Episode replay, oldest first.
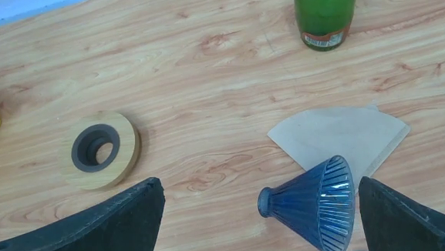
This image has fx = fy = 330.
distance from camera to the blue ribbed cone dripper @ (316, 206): 27.1 centimeters
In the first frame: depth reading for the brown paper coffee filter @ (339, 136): 36.0 centimeters
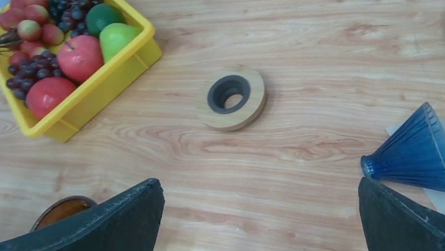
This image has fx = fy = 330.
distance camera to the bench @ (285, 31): 50.1 centimeters
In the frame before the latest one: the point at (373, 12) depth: 41.8 centimeters
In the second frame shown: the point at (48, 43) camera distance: 68.2 centimeters
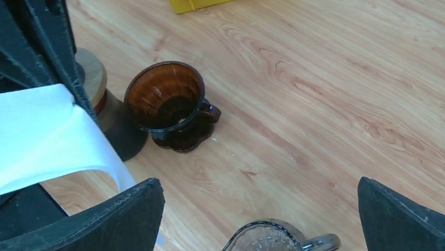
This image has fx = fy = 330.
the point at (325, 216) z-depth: 40.2 centimeters
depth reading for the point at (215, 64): 54.4 centimeters
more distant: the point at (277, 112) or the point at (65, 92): the point at (277, 112)
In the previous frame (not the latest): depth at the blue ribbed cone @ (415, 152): 28.7 centimeters
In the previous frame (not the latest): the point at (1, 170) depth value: 59.2 centimeters
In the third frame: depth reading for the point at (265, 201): 42.6 centimeters
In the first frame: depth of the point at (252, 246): 34.0 centimeters
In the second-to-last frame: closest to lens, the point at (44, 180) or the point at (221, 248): the point at (221, 248)
